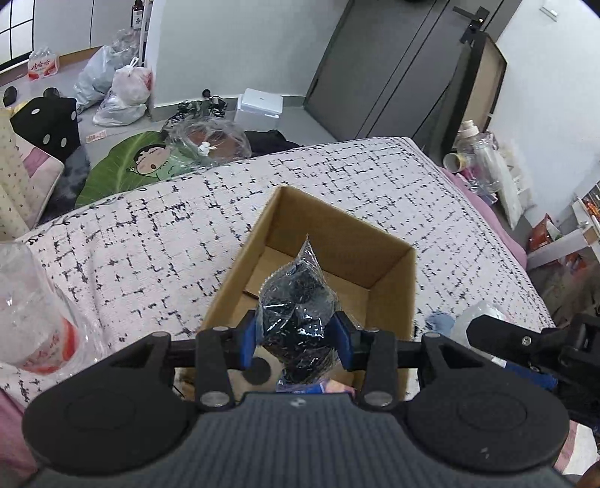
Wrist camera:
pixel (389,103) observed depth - 112.4 centimeters
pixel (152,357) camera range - 7.6 centimeters
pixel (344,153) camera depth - 48.1 centimeters
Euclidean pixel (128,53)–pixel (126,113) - 31.2 centimeters
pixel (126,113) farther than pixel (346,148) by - 43.1 centimeters
